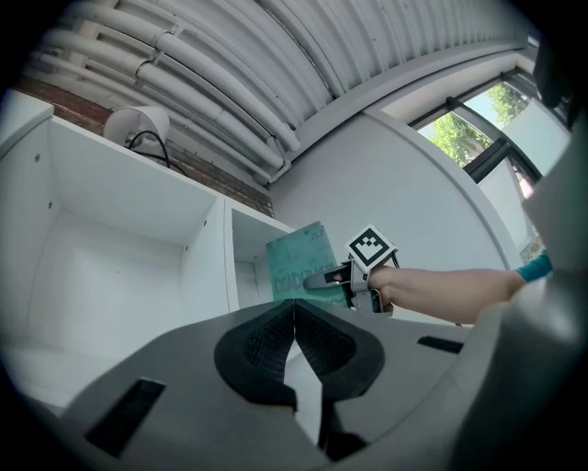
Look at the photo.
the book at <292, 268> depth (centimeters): 33.0
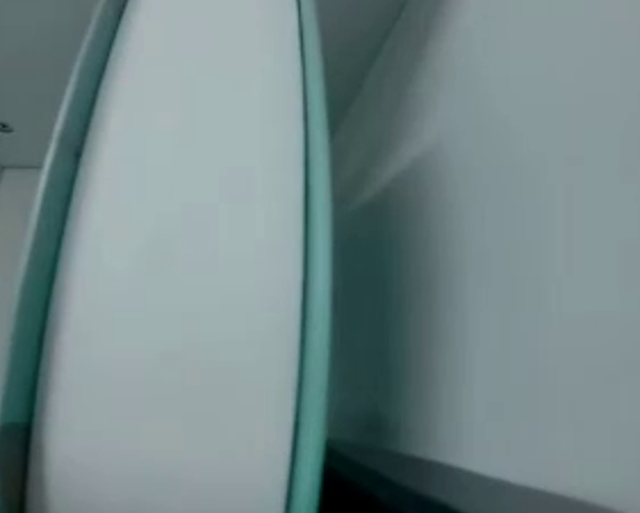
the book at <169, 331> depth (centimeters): 5.5
